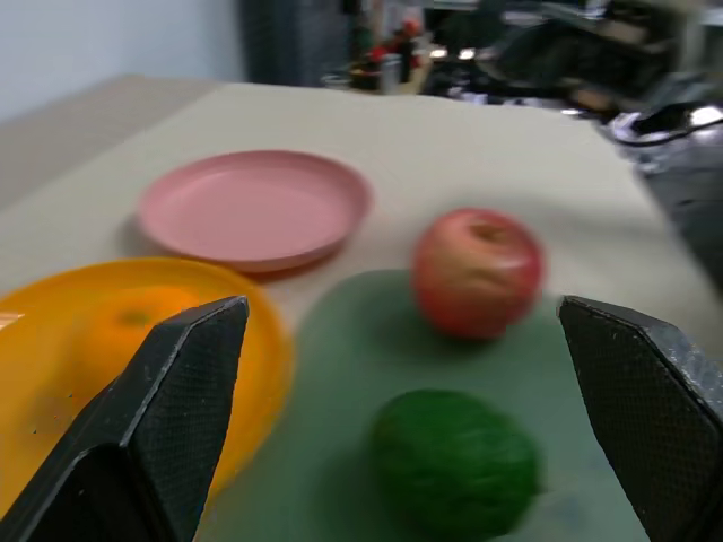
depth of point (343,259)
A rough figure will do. 35 cm
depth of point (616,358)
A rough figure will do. 8 cm
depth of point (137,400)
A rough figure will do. 6 cm
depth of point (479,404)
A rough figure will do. 18 cm
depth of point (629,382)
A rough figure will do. 7 cm
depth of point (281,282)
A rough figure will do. 32 cm
